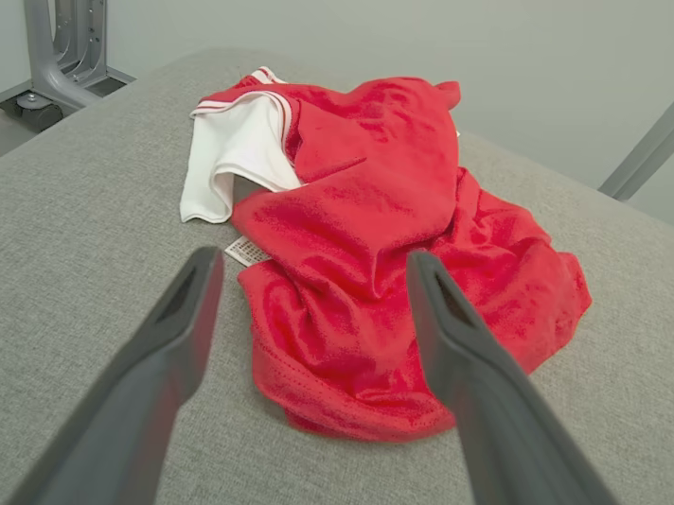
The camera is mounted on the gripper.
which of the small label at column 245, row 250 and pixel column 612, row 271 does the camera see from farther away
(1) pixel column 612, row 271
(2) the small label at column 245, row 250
(1)

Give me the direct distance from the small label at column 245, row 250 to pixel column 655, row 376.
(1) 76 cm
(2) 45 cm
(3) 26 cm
(3)

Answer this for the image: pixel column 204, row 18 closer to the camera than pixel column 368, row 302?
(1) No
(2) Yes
(1)

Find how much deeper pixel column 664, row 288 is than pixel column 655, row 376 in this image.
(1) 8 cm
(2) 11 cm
(1)

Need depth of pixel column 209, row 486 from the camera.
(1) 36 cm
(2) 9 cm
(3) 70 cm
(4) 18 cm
(4)

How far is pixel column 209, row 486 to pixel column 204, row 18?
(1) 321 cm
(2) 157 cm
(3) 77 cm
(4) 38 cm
(3)

